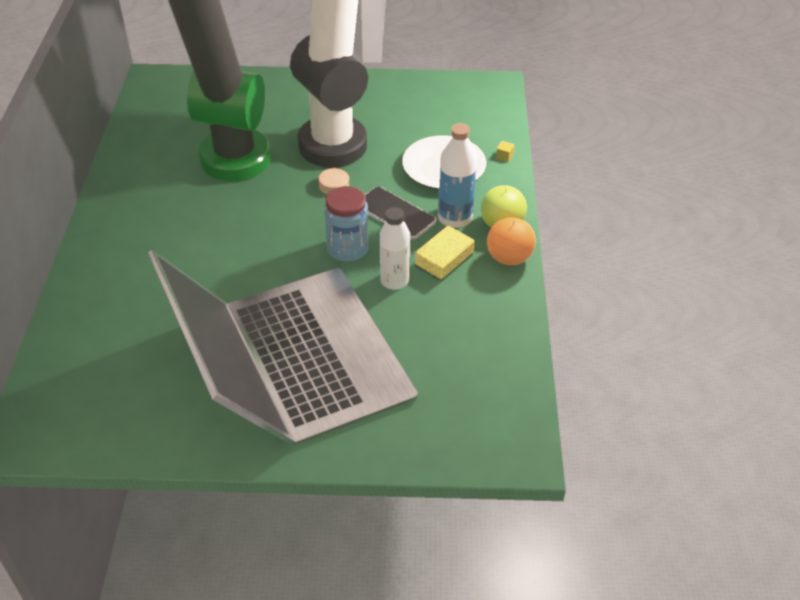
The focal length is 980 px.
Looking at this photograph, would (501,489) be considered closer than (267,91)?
Yes

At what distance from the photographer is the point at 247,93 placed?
68.52 inches

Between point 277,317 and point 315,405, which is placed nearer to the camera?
point 315,405

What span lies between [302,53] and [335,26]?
0.347ft

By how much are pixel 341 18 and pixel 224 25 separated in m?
0.207

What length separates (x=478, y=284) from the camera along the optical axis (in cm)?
167.3

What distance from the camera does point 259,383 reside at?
4.840 feet

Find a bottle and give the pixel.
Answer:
(394, 250)

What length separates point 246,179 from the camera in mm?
1860

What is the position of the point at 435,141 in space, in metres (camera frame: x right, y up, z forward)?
(0.070, 0.311, 1.922)

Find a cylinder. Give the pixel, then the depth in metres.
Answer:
[332, 180], 1.832 metres

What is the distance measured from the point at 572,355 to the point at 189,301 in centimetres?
126.5

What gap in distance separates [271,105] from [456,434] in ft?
2.966

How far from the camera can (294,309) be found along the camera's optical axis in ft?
5.291

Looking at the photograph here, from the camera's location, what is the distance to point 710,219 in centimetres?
282.9

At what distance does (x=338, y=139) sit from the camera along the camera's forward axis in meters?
1.875

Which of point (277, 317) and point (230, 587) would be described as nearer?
point (277, 317)

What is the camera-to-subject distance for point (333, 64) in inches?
68.51

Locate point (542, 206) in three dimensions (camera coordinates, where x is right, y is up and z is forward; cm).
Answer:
(41.7, 27.4, 286.5)
